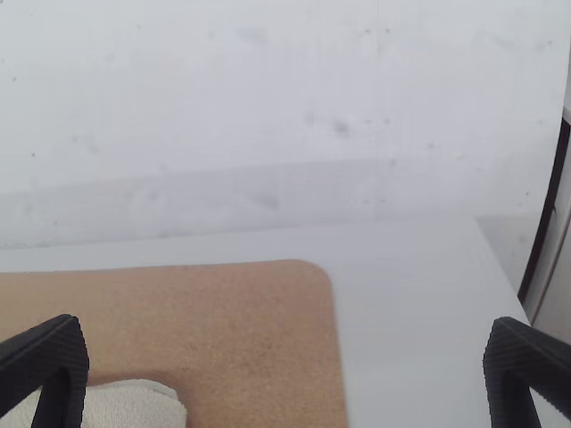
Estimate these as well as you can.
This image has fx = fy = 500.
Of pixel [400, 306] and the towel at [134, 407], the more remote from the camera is pixel [400, 306].
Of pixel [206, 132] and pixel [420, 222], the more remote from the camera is pixel [206, 132].
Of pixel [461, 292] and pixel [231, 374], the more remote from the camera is pixel [461, 292].
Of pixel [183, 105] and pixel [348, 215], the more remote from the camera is pixel [348, 215].
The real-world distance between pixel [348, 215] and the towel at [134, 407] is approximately 23.6 in.
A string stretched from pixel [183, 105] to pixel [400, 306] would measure 17.6 in.
